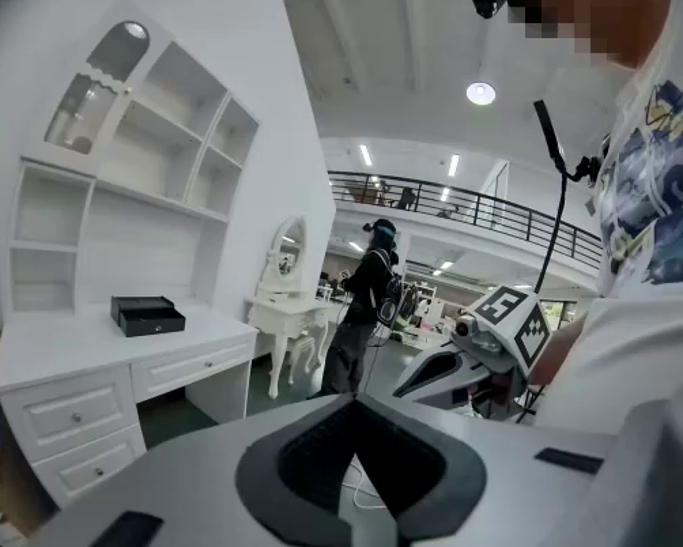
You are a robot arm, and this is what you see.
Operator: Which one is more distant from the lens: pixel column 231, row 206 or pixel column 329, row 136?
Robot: pixel column 329, row 136
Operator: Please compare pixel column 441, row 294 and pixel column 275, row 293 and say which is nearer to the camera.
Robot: pixel column 275, row 293
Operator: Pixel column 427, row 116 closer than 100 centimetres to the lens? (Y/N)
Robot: N
